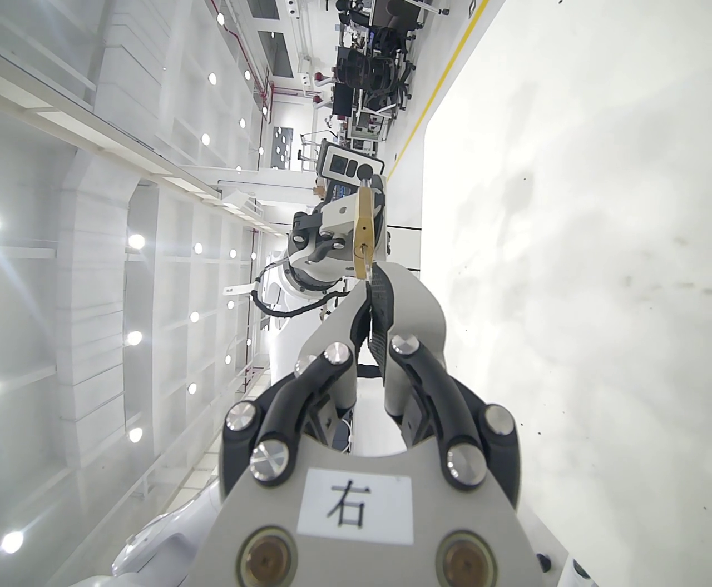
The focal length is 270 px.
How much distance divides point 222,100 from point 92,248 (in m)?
3.615

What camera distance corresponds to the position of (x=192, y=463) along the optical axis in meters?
4.561

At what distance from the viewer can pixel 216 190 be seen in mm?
4623

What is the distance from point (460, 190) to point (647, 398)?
362 millimetres

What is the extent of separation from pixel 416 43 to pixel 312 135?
3.355 metres

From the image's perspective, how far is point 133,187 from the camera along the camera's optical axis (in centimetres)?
332.0

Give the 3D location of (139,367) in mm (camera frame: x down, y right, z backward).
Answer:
(1293, -3235, -3607)

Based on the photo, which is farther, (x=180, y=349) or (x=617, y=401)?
(x=180, y=349)

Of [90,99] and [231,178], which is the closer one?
[90,99]

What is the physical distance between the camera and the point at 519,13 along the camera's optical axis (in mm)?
292

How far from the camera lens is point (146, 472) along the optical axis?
11.890 ft

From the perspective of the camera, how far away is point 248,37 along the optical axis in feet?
17.576

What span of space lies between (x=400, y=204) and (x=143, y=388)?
4.701 meters

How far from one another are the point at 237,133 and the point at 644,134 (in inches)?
271.70

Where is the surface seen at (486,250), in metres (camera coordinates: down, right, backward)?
(-0.037, 0.168, -0.360)

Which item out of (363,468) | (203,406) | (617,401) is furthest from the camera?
(203,406)

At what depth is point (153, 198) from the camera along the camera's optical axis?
367.5 cm

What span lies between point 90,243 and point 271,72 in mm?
5737

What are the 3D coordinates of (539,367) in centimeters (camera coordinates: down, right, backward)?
(8.8, 17.5, -25.7)

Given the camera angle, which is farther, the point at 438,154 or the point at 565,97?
the point at 438,154

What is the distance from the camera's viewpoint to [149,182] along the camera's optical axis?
3617mm

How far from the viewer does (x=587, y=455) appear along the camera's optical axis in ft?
0.650

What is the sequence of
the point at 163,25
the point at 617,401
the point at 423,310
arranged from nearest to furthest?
the point at 423,310 → the point at 617,401 → the point at 163,25
